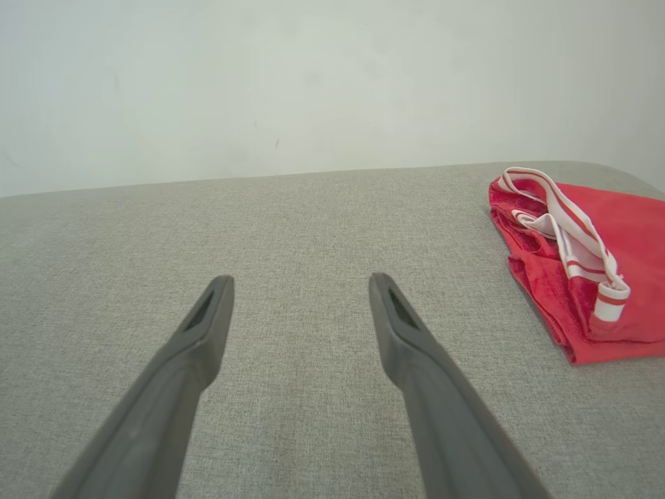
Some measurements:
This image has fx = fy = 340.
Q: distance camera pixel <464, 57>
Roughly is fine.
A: roughly 533 millimeters
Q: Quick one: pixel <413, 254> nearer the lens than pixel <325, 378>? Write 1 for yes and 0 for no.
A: 0
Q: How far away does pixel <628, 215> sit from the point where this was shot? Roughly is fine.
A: roughly 257 millimeters
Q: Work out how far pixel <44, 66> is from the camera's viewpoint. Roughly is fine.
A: roughly 575 millimeters
